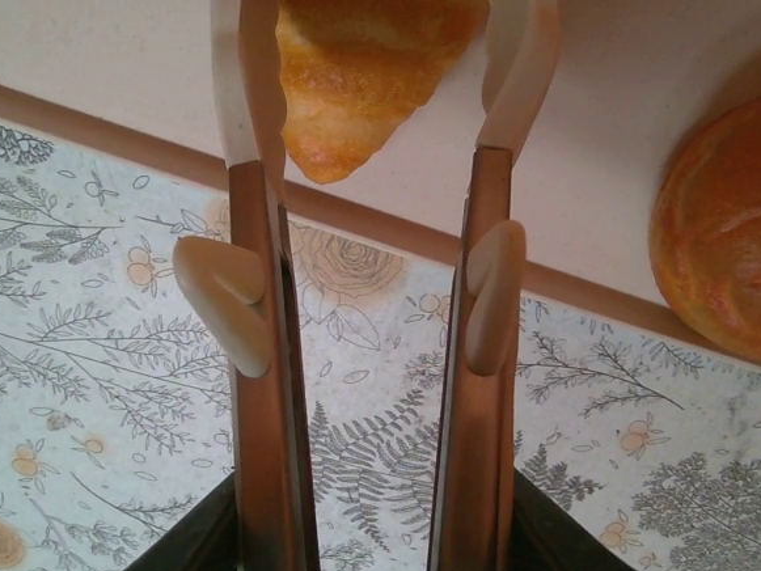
With a left-right mirroring error, which side of the gripper would the orange-brown round bun show up on in the camera image, left or right? left
To get the orange-brown round bun out of the picture by the shortest sideways route, do I slide it left or right? right
If a pan meant to centre the grey fern-print cloth at pixel (85,389) went the wrong way, which edge of the view would the grey fern-print cloth at pixel (85,389) drift toward, right or left? left
